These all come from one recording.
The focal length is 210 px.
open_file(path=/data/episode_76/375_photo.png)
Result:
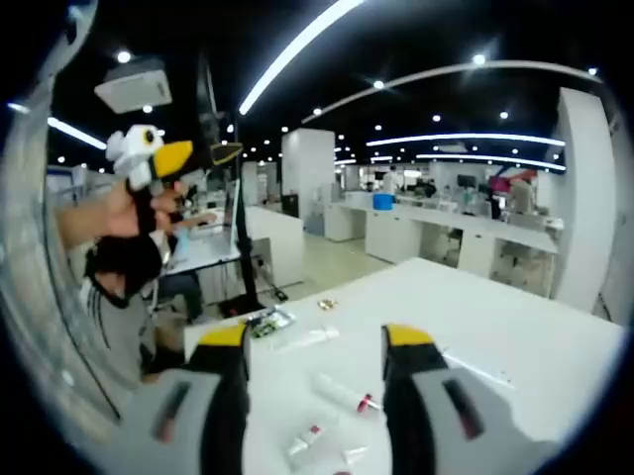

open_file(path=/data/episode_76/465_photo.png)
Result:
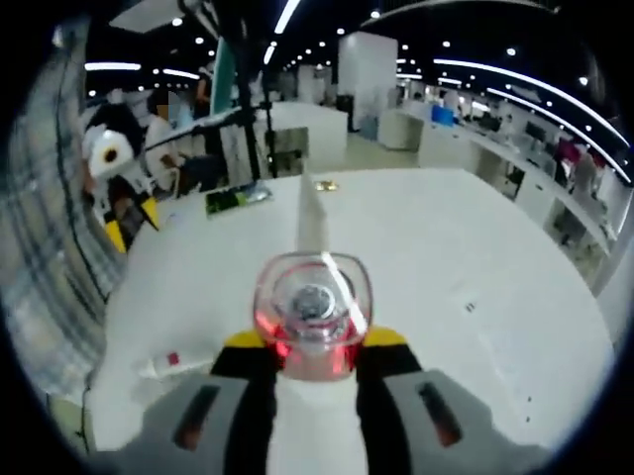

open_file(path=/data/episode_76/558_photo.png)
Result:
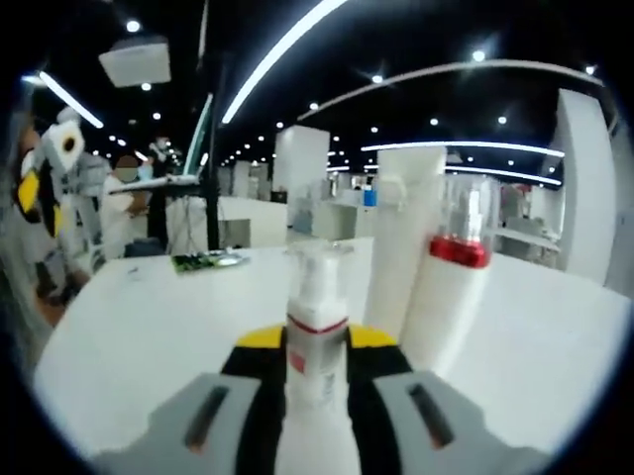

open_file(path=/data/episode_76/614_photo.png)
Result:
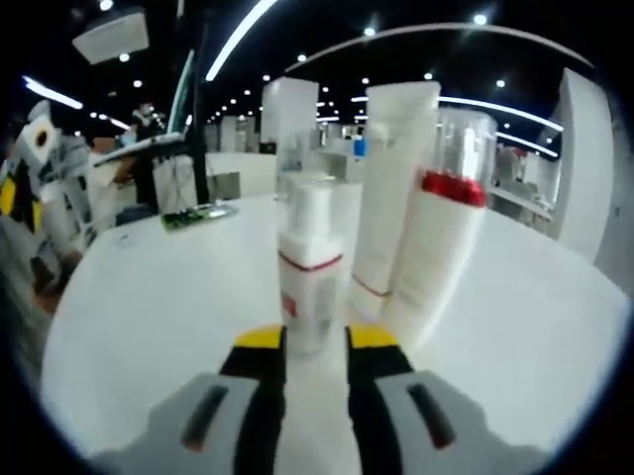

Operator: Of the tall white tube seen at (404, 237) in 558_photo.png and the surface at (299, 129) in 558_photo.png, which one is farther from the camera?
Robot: The surface at (299, 129) in 558_photo.png.
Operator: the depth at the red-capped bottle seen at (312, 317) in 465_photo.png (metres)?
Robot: Looks like 0.07 metres.
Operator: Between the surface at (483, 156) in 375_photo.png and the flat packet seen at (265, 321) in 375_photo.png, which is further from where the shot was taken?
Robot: The surface at (483, 156) in 375_photo.png, I'd say.
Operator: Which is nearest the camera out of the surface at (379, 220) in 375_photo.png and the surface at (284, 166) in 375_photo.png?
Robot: The surface at (379, 220) in 375_photo.png is nearer the lens.
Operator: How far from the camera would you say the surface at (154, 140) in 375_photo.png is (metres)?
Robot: It's roughly 0.20 metres from the lens.
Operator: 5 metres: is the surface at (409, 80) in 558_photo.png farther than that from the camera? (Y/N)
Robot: N.
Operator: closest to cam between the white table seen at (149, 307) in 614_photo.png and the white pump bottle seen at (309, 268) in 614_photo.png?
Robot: It's the white pump bottle.
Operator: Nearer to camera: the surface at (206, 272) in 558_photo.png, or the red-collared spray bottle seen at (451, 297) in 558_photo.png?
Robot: The red-collared spray bottle seen at (451, 297) in 558_photo.png, I think.
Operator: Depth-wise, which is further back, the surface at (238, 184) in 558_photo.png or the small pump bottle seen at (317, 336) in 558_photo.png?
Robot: The surface at (238, 184) in 558_photo.png, it's more distant.
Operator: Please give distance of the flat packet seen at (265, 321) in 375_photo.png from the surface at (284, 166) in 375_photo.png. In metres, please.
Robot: Around 4.72 metres, point to point.
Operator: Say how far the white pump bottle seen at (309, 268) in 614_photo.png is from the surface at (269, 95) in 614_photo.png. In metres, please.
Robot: 4.99 metres
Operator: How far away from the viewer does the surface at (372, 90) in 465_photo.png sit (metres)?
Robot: Somewhere near 3.33 metres.
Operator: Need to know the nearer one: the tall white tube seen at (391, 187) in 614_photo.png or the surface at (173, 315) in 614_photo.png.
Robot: That would be the tall white tube seen at (391, 187) in 614_photo.png.
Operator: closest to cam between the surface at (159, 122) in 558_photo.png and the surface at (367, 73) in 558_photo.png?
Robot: The surface at (367, 73) in 558_photo.png, it seems.
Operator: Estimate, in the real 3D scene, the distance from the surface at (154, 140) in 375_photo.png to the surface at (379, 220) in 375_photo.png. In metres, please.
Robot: Roughly 2.93 metres.
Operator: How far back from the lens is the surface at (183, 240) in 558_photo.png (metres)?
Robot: It's about 1.51 metres away.
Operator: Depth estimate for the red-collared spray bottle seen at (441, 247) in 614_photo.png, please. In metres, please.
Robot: The red-collared spray bottle seen at (441, 247) in 614_photo.png sits about 0.09 metres away.
